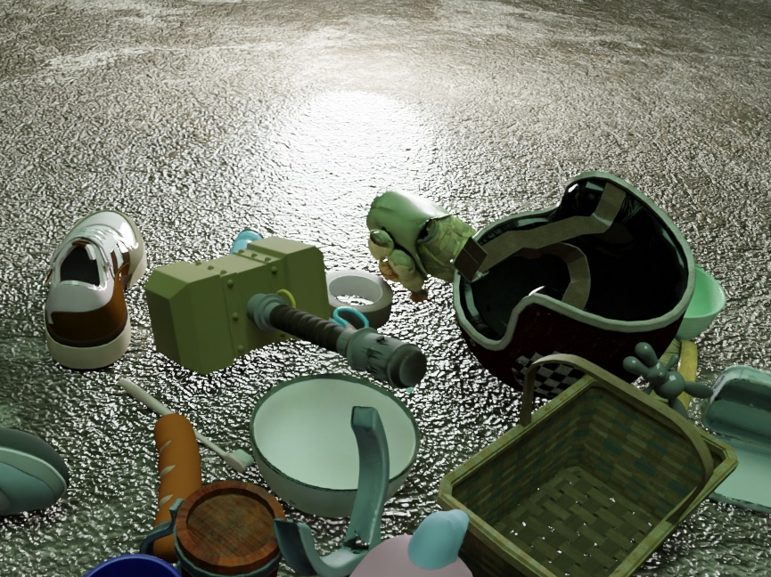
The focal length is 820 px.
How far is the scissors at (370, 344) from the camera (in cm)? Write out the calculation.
Edges: (329, 319), (422, 376)
Actual span across the line of sight ≈ 12.3 cm
Span in the image = sqrt((422 - 329)^2 + (376 - 319)^2) = 109 px
Distance from the camera = focal length * actual span / span in the image = 820 * 12.3 / 109 = 92.5 cm
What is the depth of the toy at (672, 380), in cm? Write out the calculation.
Edges: (638, 343), (705, 398)
Actual span across the line of sight ≈ 8.2 cm
Span in the image = sqrt((705 - 638)^2 + (398 - 343)^2) = 87 px
Distance from the camera = focal length * actual span / span in the image = 820 * 8.2 / 87 = 77.3 cm
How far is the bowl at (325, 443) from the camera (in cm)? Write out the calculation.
Edges: (250, 441), (419, 441)
Actual span across the line of sight ≈ 15.5 cm
Span in the image = 419 - 250 = 169 px
Distance from the camera = focal length * actual span / span in the image = 820 * 15.5 / 169 = 75.2 cm
